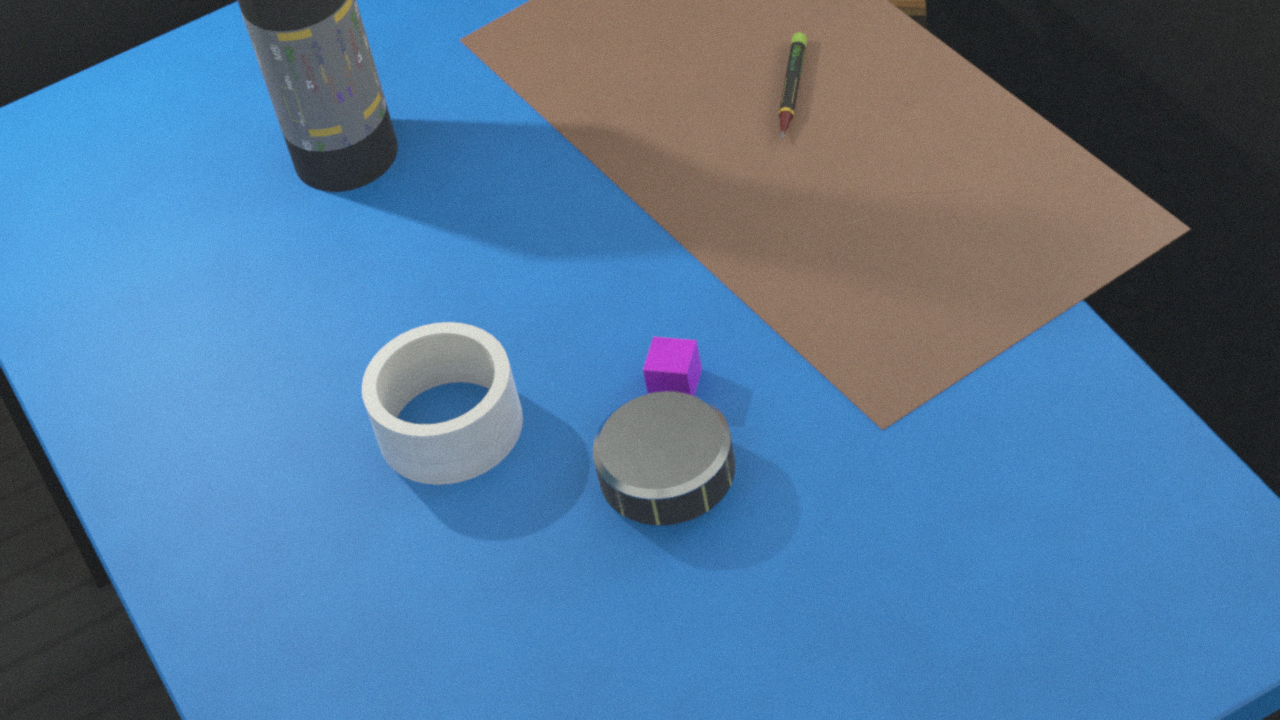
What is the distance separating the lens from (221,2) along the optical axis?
2.05 metres

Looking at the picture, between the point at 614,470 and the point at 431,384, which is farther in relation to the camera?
the point at 431,384

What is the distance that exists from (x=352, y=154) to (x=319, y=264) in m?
0.08

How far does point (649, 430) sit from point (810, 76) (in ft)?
1.19

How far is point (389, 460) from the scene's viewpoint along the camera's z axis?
1572 millimetres

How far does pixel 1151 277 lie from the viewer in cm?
214.5

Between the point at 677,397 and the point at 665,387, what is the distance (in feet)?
0.12

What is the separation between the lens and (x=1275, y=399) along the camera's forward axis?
204.0 cm

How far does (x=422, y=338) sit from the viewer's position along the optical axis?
62.40 inches

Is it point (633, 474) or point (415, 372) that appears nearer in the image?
point (633, 474)

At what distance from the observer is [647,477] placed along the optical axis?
149.8 cm

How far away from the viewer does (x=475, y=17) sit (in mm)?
1861

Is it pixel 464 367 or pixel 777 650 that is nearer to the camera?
pixel 777 650

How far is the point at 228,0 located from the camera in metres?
2.05

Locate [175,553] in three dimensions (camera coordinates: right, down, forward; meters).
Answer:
(-0.291, 0.121, 1.556)

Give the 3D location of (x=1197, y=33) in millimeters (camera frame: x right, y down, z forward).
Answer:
(421, -247, 1880)

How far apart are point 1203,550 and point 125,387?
2.327 feet
